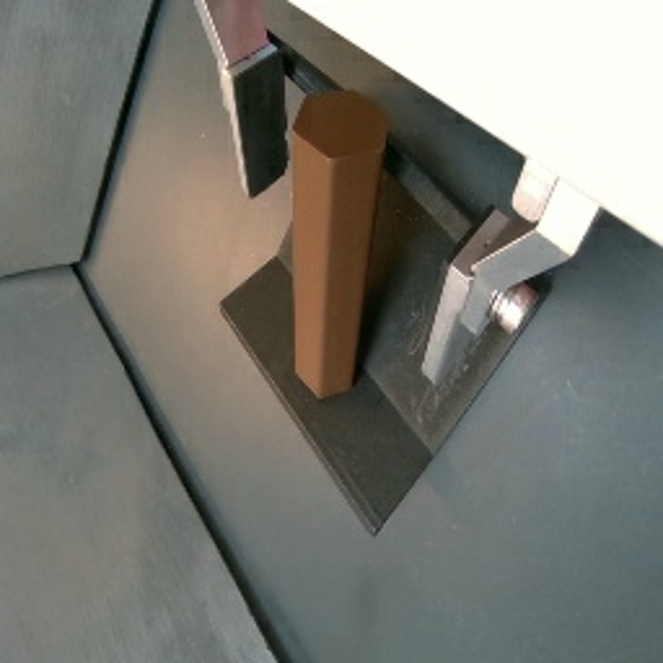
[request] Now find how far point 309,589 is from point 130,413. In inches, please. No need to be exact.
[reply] Approx. 7 in
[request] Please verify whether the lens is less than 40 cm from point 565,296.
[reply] Yes
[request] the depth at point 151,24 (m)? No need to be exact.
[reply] Approx. 0.29 m
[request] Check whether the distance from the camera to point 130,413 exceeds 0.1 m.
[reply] Yes
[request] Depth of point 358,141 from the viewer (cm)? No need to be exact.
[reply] Approx. 12 cm
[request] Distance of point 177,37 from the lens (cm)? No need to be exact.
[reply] Approx. 28 cm
